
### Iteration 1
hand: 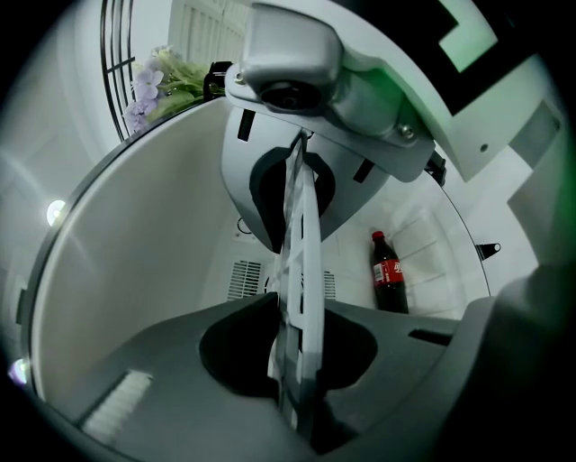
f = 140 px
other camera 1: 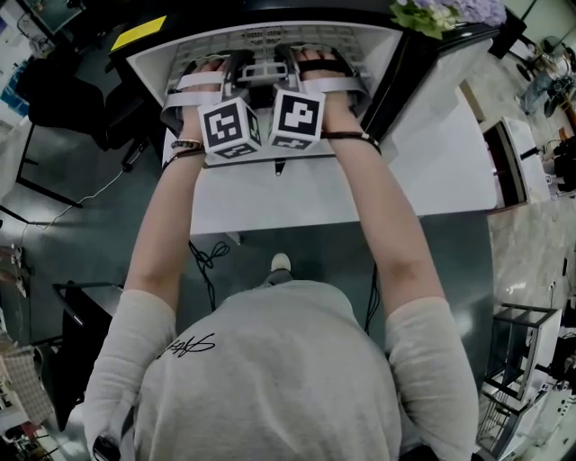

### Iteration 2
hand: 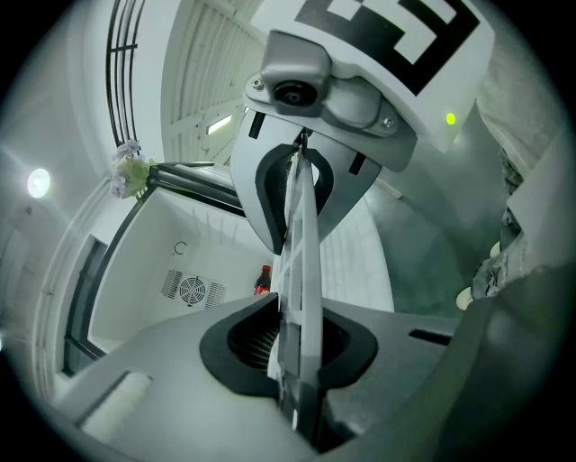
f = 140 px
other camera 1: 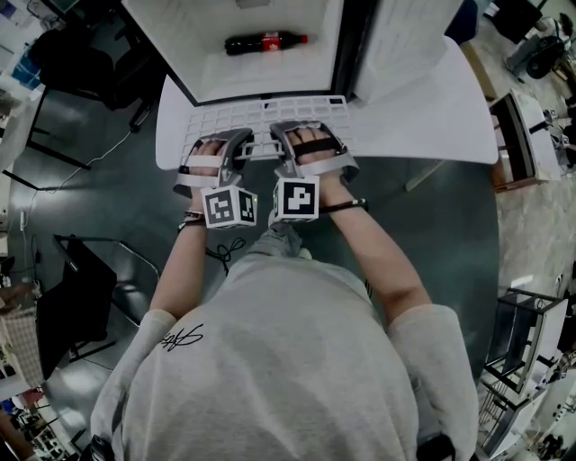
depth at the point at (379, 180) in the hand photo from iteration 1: 8cm
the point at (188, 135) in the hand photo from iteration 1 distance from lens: 10cm
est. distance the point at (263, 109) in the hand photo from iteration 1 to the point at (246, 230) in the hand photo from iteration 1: 22cm
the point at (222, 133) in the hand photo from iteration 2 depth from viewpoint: 309cm
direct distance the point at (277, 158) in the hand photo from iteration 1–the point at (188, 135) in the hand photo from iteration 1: 10cm
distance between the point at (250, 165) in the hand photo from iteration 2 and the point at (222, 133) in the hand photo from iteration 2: 435cm
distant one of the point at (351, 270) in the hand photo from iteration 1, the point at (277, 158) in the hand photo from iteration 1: The point at (351, 270) in the hand photo from iteration 1
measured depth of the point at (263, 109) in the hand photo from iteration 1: 6cm
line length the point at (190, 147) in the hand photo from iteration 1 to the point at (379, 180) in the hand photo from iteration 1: 16cm
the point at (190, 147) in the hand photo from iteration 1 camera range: 10cm
